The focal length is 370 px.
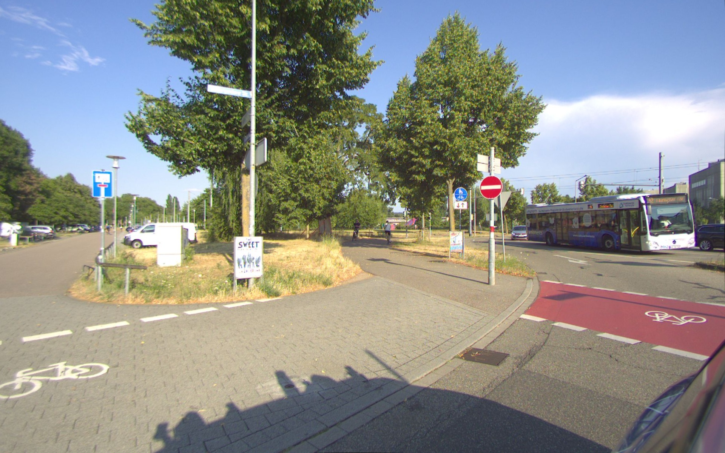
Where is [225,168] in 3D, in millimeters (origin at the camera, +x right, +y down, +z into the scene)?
(-4088, -1598, 11582)

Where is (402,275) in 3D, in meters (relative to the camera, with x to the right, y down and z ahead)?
(1.31, 1.51, 11.01)

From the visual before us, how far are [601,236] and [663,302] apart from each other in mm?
16030

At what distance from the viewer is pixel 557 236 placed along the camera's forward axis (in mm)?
25698

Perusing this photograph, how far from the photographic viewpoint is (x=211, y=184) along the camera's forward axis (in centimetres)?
3236

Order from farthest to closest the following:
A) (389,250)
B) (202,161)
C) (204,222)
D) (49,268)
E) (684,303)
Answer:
(204,222), (389,250), (49,268), (202,161), (684,303)

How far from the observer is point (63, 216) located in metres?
60.7

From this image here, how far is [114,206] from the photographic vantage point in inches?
696

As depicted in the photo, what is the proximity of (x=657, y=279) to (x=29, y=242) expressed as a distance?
4366 centimetres

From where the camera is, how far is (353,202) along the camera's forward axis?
4248cm

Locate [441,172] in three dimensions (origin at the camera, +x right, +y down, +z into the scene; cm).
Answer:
(374, -215, 1671)

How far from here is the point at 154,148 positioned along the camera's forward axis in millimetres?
10651

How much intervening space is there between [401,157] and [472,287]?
10.1m

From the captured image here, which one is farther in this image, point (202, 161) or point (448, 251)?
point (448, 251)

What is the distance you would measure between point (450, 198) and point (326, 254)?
7.51 metres

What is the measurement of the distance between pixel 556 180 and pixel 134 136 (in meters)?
70.5

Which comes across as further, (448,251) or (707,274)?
(448,251)

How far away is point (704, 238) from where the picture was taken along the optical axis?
2030 centimetres

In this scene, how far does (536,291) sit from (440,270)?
3.83 metres

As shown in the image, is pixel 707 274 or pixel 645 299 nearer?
pixel 645 299

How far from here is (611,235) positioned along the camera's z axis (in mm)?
20556

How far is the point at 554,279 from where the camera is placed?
1056 centimetres

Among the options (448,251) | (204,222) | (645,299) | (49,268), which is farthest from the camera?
(204,222)
